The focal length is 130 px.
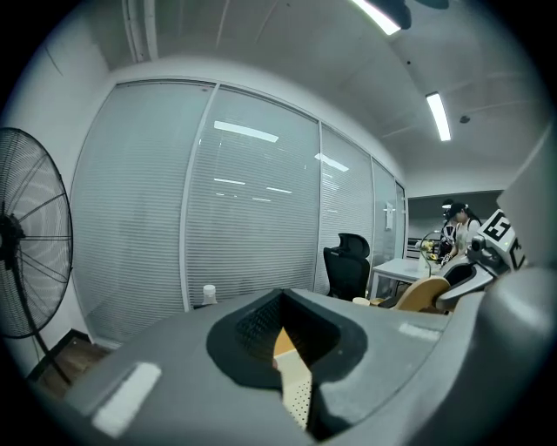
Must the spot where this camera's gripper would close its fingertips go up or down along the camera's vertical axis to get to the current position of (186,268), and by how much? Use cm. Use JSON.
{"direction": "down", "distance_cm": 23.4}

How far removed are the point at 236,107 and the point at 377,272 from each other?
2.100 meters

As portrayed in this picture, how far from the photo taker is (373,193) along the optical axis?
1.593 meters

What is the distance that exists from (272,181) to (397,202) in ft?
8.643

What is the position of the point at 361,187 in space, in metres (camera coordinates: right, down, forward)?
(1.044, -0.461, 1.460)

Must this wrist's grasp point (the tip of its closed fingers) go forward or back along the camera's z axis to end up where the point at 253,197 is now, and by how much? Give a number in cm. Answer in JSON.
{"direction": "forward", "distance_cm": 80.0}

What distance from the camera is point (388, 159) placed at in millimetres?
1941

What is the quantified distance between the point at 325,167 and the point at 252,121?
2.553ft

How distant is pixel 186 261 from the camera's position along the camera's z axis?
2.388ft

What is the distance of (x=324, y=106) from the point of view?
1.242 metres

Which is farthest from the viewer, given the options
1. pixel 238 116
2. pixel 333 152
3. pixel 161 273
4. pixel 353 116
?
pixel 353 116

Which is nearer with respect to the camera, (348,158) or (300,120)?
(300,120)

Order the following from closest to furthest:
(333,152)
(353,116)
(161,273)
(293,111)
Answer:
(161,273), (293,111), (333,152), (353,116)

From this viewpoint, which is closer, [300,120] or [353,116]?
[300,120]

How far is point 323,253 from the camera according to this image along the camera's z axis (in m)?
1.133

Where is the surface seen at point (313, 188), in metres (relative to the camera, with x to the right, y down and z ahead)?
(0.316, -0.320, 1.132)

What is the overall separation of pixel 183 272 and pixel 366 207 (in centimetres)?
198.9

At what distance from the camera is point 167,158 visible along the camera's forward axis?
659 mm

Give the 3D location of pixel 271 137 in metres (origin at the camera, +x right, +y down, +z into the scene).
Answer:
(-0.060, -0.716, 0.961)

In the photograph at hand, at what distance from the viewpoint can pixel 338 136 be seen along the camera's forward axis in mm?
1309

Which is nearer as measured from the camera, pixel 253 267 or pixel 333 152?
pixel 253 267

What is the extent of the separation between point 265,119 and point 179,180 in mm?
832

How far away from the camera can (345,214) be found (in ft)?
4.289

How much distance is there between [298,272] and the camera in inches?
41.97

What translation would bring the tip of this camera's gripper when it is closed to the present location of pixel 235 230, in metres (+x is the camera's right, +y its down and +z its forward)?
(-0.298, -0.012, 0.749)

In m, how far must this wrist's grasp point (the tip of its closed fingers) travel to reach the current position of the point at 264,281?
0.923

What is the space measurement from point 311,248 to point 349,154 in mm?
1242
